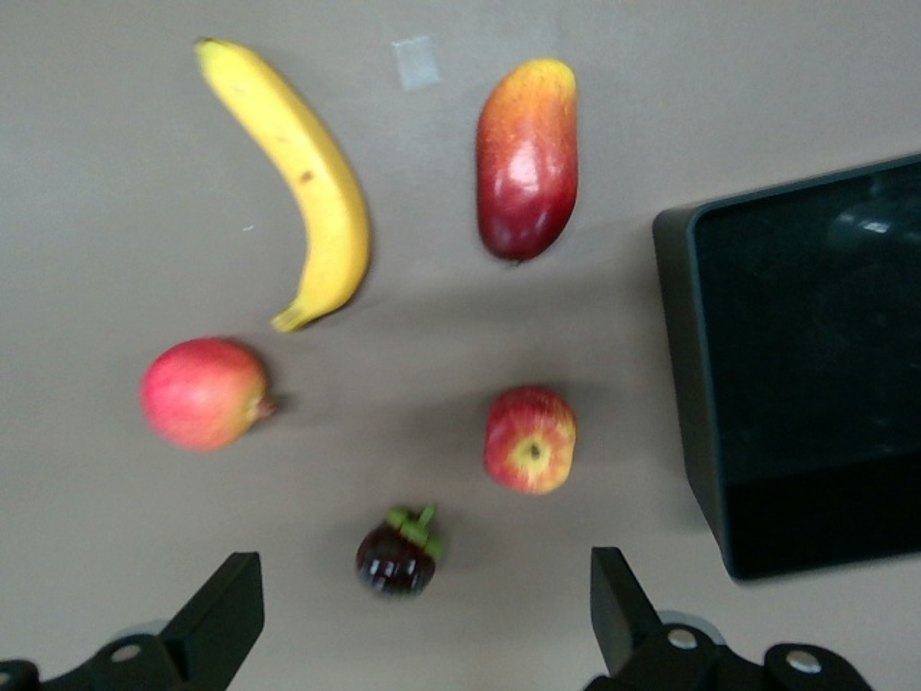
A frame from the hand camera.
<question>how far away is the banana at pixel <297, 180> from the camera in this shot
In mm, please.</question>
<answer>352 mm</answer>
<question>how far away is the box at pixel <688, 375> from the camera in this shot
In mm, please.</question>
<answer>356 mm</answer>
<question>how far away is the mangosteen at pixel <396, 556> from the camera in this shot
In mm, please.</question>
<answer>412 mm</answer>
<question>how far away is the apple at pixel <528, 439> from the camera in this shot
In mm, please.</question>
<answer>370 mm</answer>
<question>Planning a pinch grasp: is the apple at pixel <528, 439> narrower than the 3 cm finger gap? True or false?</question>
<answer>false</answer>
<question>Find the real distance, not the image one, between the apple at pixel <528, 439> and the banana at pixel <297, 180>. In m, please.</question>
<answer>0.224 m</answer>
